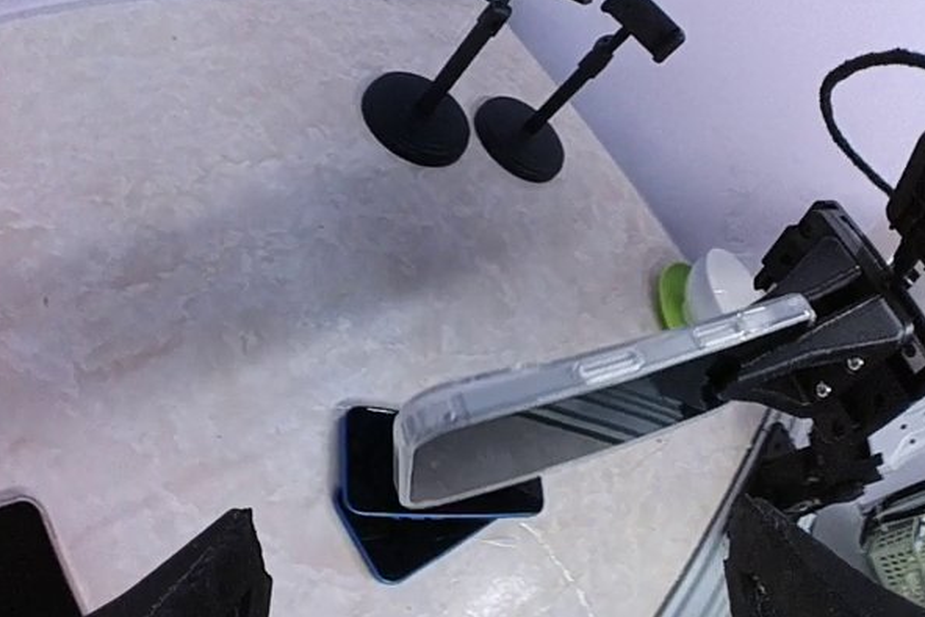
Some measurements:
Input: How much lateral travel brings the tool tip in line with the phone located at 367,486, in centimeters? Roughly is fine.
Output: 7 cm left
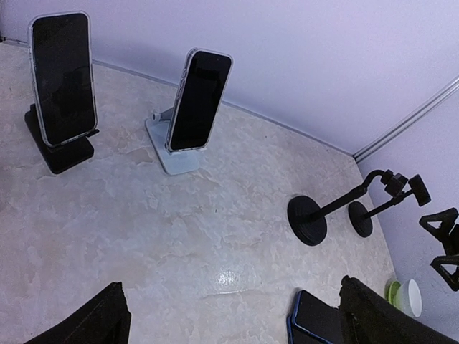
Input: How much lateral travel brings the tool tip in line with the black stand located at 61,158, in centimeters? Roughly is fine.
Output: 23 cm left
